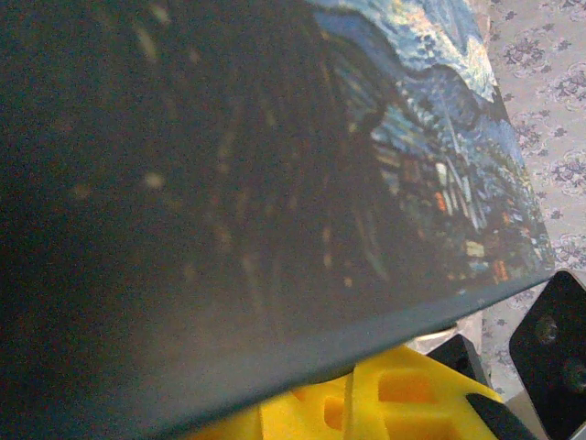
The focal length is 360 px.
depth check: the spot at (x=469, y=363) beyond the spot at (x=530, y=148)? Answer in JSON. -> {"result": false}
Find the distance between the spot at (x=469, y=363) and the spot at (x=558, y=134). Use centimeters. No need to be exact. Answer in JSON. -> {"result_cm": 49}
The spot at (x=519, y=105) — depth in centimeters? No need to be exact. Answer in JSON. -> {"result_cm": 52}
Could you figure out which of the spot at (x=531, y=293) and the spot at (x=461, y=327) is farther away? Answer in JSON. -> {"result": "spot at (x=531, y=293)"}
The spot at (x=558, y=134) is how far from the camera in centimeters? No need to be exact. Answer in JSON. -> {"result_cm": 50}
